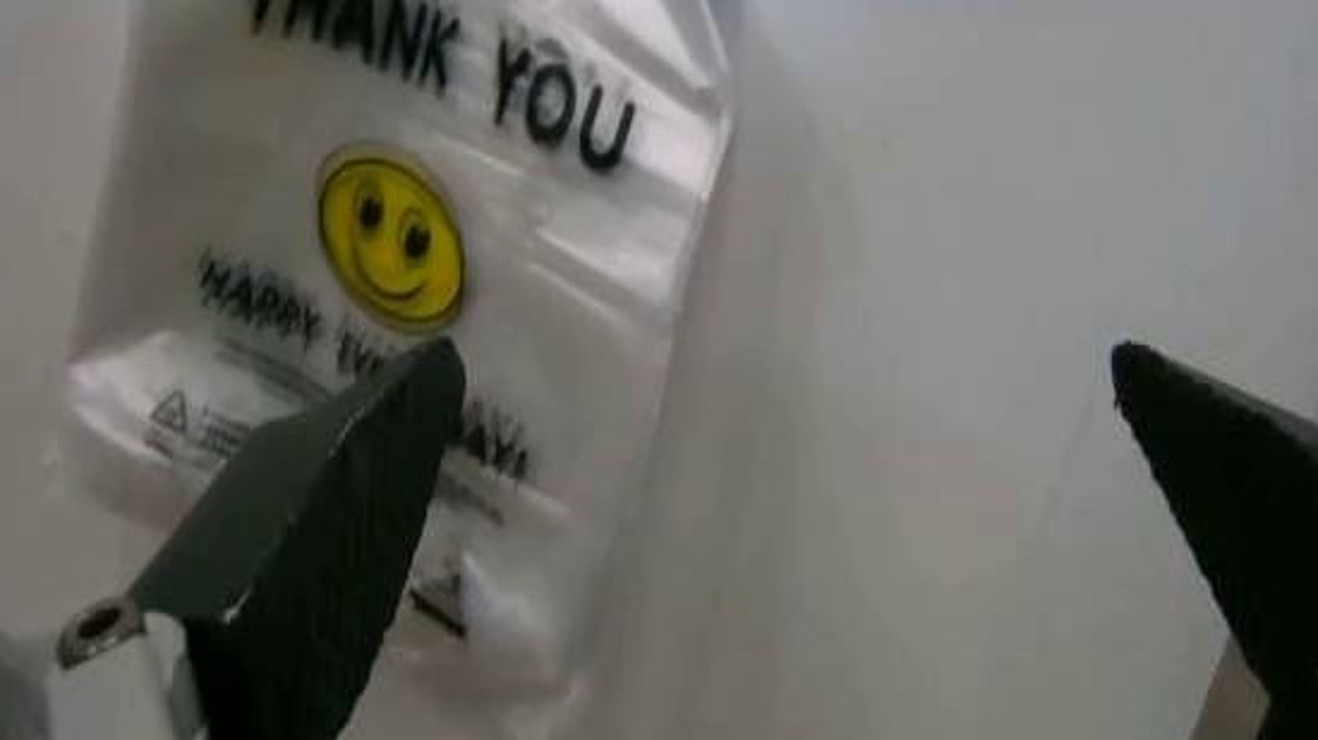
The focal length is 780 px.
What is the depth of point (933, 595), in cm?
46.2
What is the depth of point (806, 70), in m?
0.431
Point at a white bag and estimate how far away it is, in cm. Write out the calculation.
Position in the image: (425, 106)
Opposite edges: (111, 175), (690, 255)
Size in pixels = sqrt((690 - 111)^2 + (255 - 175)^2) = 585 px
True size: about 30.1 cm
Distance = focal length * true size / size in pixels = 780 * 30.1 / 585 = 40.1 cm
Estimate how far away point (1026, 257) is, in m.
0.435
